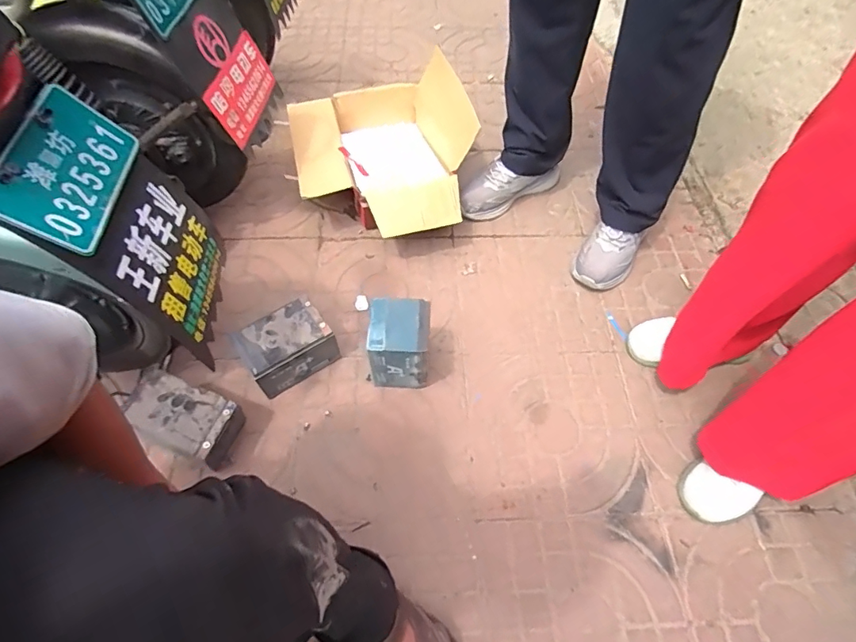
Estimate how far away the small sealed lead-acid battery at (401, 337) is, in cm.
82.9
